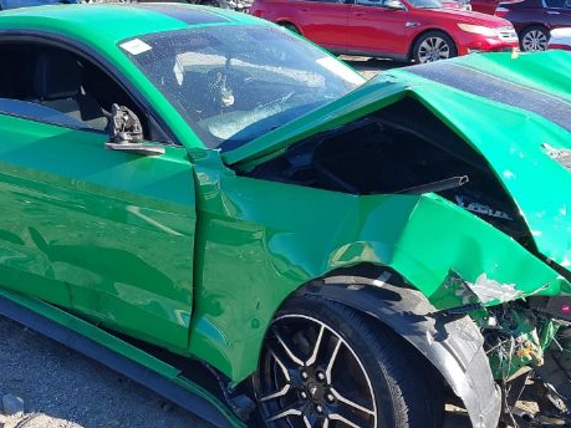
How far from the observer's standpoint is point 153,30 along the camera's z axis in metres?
3.62

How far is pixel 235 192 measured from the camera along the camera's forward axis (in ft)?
9.77

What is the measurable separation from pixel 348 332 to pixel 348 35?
12.6m

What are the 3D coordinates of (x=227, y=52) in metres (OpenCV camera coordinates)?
(-0.27, -0.73, 3.75)

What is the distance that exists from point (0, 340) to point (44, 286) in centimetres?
58

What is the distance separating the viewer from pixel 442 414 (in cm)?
281

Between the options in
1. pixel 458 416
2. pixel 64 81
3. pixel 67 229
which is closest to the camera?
pixel 458 416

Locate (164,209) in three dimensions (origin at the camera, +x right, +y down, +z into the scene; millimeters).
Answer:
(-454, -17, 3082)

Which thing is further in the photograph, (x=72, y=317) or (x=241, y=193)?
(x=72, y=317)

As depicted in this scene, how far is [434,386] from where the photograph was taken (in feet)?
9.15

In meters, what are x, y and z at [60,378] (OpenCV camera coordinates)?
(-1.00, 0.73, 3.62)

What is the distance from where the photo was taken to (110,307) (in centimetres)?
336

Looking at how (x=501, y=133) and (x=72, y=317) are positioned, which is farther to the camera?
(x=72, y=317)

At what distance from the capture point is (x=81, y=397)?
137 inches

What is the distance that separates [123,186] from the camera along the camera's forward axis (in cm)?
317

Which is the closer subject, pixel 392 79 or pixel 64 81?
pixel 392 79

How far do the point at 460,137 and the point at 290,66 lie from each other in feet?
4.37

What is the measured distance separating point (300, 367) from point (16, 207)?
1.45m

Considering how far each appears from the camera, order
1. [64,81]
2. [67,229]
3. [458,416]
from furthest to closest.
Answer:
[64,81]
[67,229]
[458,416]

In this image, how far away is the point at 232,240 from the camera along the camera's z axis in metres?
2.98

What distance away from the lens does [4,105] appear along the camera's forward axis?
3658 mm

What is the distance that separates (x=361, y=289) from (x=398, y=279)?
126mm

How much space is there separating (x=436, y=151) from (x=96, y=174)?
4.49ft
